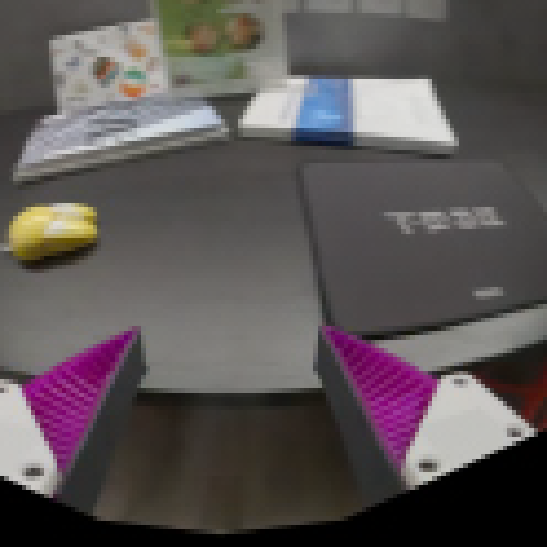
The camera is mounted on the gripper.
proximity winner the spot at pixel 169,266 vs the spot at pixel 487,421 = spot at pixel 487,421
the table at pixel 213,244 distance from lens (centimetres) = 35.0
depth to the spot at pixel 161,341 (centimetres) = 27.2
